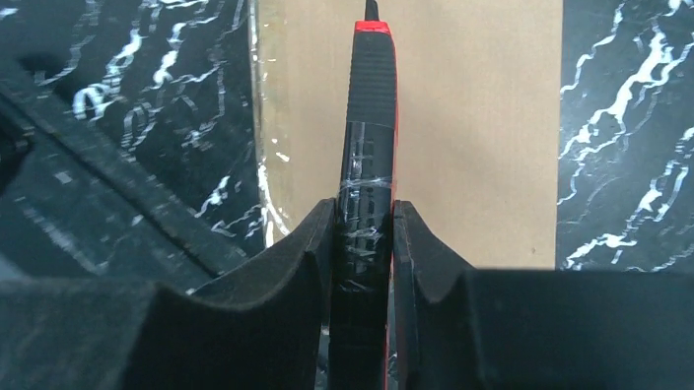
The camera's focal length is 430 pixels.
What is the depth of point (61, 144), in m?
0.37
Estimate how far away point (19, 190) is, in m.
0.38
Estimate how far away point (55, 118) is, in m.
0.37
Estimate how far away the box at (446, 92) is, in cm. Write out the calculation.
Actual size ≈ 18.3 cm
Edges: (254, 92), (559, 92)
Apparent size = 559 - 254 = 305 px
Distance from the camera = focal length × actual size / apparent size = 430 × 18.3 / 305 = 25.8 cm
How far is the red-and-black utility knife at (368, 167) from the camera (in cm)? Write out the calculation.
Actual size ≈ 1.6 cm
Edges: (342, 166), (394, 168)
Apparent size = √((394 - 342)² + (168 - 166)²) = 52 px
Distance from the camera = focal length × actual size / apparent size = 430 × 1.6 / 52 = 13.2 cm
